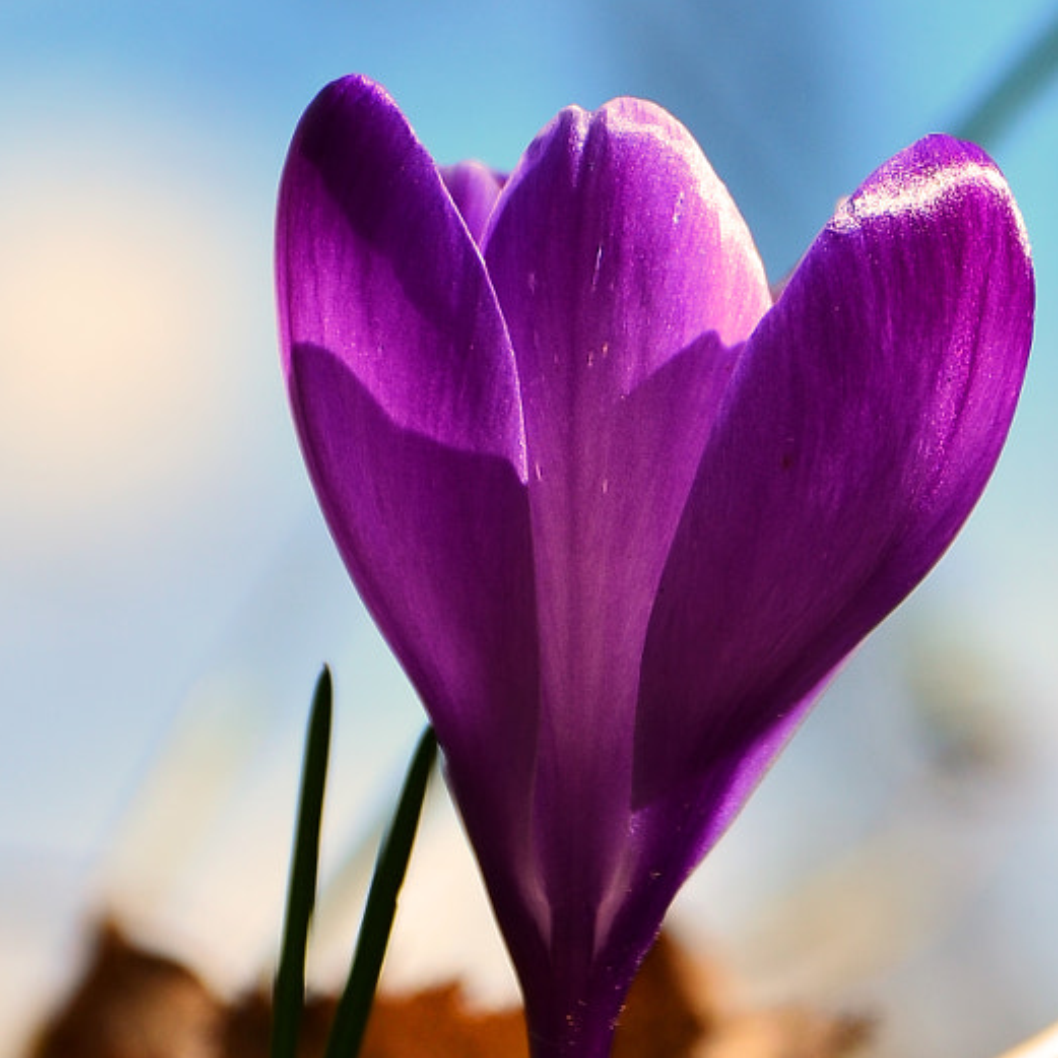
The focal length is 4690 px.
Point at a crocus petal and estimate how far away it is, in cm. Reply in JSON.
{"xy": [610, 447], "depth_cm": 20.5}
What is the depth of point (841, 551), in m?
0.205
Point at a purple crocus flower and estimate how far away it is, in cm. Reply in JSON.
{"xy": [626, 506], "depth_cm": 20.6}
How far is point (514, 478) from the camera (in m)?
0.204
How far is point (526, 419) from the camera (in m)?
0.205
